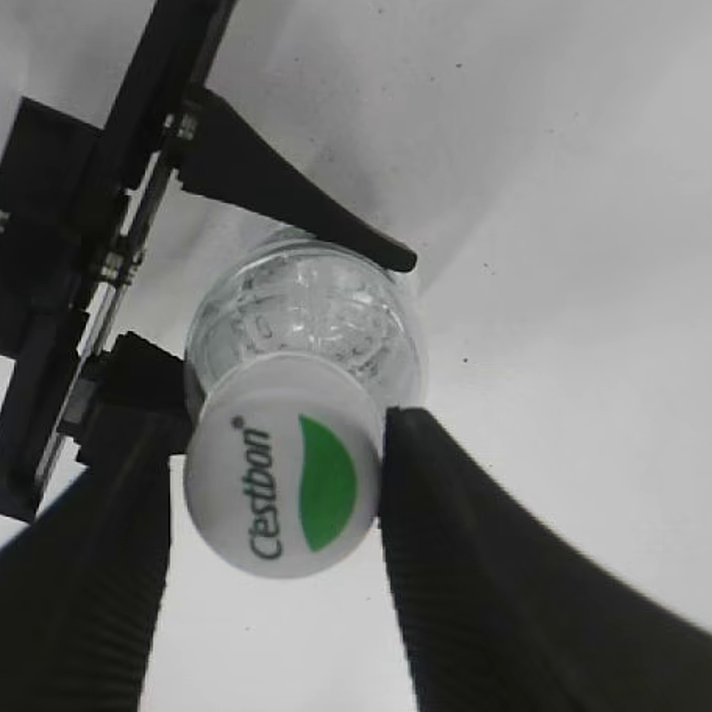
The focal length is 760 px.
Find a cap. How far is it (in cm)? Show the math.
Pixel: (284, 487)
Edge pixels: (279, 577), (286, 355)
Apparent size = √((286 - 279)² + (577 - 355)²) = 222 px
Real size ≈ 3.4 cm
Distance from the camera = focal length × real size / apparent size = 760 × 3.4 / 222 = 11.6 cm
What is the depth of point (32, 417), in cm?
20.5
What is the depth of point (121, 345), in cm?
23.2
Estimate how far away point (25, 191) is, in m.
0.17
